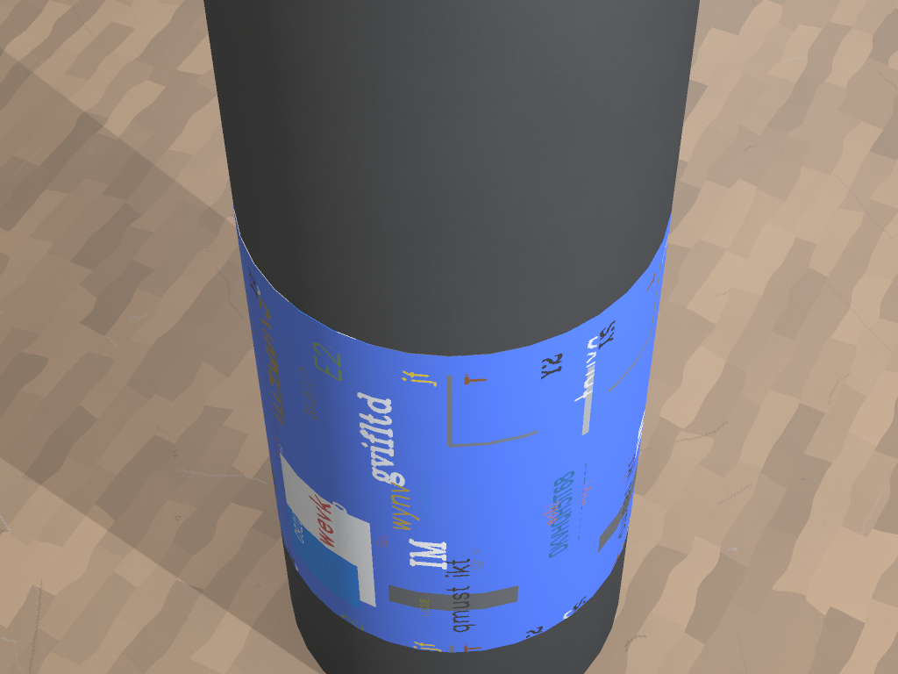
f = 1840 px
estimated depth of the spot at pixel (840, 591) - 48.8 centimetres.
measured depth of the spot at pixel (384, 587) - 41.4 centimetres.
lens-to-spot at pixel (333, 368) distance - 35.5 centimetres.
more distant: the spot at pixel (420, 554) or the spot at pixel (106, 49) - The spot at pixel (106, 49).
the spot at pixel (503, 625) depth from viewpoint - 42.5 centimetres.
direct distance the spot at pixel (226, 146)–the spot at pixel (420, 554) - 10.6 centimetres.
